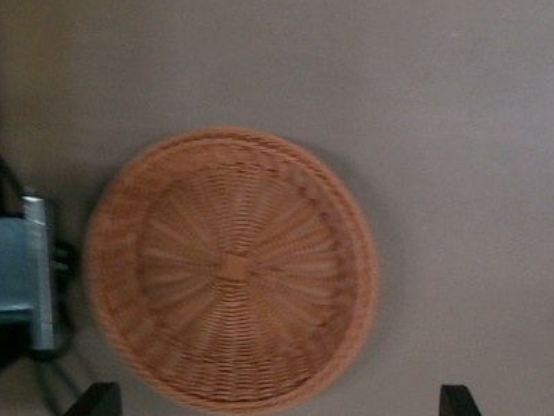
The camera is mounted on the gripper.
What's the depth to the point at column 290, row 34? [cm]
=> 54.6cm.
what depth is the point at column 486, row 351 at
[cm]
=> 56.4cm.
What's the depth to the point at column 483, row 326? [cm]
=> 56.1cm.
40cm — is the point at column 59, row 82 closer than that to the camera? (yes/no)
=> No.
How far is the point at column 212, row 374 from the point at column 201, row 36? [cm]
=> 35.6cm.
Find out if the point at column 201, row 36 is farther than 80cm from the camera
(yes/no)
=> No.
